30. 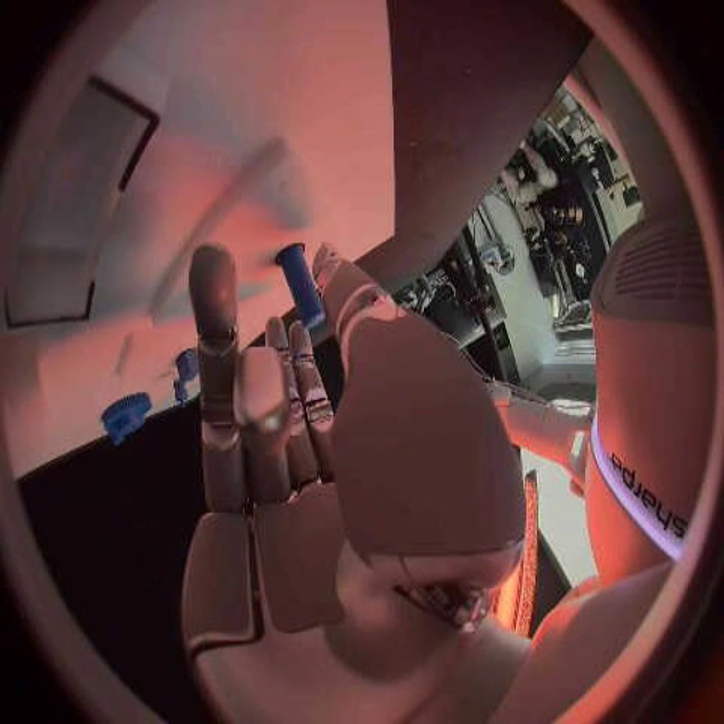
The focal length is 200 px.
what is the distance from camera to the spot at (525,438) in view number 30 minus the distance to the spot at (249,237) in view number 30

26.1 centimetres

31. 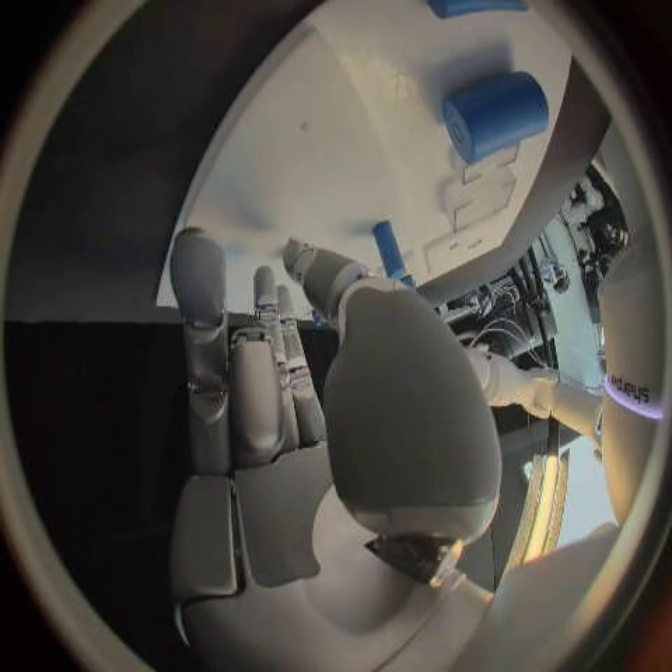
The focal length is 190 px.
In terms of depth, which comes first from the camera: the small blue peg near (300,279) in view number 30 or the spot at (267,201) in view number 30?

the spot at (267,201) in view number 30

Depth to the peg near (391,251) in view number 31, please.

13.6 centimetres

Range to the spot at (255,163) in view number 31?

8.2 centimetres

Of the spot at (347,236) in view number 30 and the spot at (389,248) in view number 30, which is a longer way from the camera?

the spot at (389,248) in view number 30

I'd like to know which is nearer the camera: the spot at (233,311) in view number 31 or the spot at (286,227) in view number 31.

the spot at (286,227) in view number 31

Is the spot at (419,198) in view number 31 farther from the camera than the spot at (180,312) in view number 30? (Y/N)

Y

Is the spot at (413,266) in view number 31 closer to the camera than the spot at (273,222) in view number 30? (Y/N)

N

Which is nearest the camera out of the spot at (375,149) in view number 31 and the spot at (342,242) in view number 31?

the spot at (375,149) in view number 31

